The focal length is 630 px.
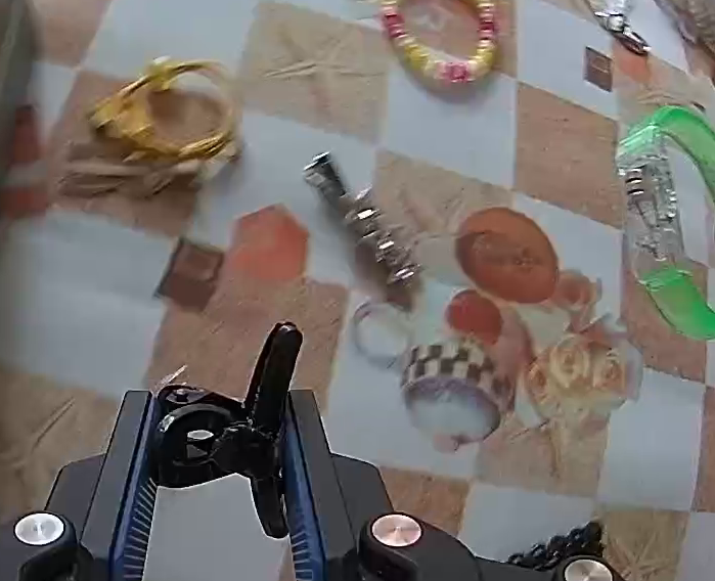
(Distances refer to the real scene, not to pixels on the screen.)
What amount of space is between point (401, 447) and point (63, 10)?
23.7cm

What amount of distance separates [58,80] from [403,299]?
0.558 feet

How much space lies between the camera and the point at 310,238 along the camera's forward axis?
0.247m

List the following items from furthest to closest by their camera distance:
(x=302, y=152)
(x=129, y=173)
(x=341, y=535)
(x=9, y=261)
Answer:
(x=302, y=152)
(x=129, y=173)
(x=9, y=261)
(x=341, y=535)

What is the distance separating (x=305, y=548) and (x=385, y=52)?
24.9 cm

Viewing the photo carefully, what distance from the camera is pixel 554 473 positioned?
254mm

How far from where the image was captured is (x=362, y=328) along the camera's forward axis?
245 mm

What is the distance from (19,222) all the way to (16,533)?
0.588ft

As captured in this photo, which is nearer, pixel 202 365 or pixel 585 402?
pixel 202 365

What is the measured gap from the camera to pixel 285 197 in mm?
249

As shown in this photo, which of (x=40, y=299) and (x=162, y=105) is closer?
(x=40, y=299)

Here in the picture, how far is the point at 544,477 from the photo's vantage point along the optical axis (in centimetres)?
25.2

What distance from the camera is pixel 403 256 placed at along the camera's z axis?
0.257 metres

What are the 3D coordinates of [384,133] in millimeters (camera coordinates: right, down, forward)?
(13, -68, 269)

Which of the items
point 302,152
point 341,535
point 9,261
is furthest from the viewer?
point 302,152

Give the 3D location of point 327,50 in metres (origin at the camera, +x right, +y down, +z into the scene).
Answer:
(-0.011, -0.108, 0.273)

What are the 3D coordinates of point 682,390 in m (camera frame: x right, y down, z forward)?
(0.166, 0.051, 0.286)

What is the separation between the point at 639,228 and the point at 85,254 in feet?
0.630

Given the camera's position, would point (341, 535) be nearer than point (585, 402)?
Yes

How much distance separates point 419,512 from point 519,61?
0.221 meters

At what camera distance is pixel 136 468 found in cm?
8.9

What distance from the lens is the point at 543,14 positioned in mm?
321

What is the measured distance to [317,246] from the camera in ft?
0.813
